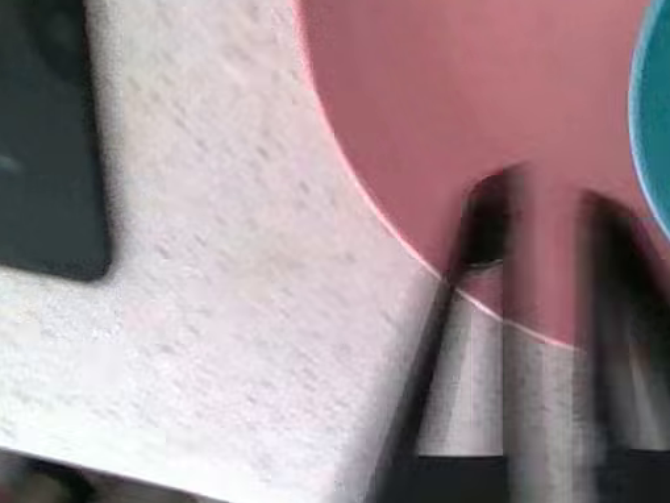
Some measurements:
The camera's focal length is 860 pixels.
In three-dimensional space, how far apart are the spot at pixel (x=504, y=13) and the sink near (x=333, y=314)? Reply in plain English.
There isn't a sink in this view.
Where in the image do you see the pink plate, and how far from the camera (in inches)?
(x=433, y=17), 8.7 inches
